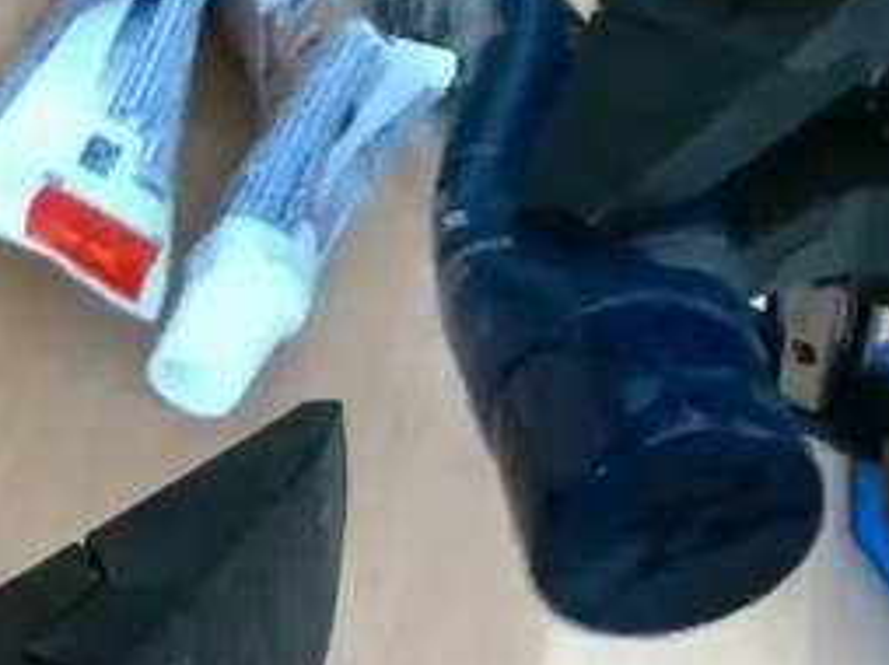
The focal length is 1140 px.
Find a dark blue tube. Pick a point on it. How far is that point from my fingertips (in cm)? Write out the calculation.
Where the fingertips would meet: at (612, 448), depth ~ 10.9 cm
Dark blue tube: at (663, 484), depth ~ 9.8 cm
Ahead = object depth - fingertip depth = 9.8 - 10.9 = -1.1 cm
Right of the fingertips ~ 0.3 cm
Down from the fingertips ~ 0.1 cm
Total distance = sqrt(ahead**2 + right**2 + down**2) = sqrt((-1.1)**2 + 0.3**2 + 0.1**2) = 1.1 cm
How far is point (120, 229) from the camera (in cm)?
16.3
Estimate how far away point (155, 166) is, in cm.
16.7
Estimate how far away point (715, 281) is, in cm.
11.6
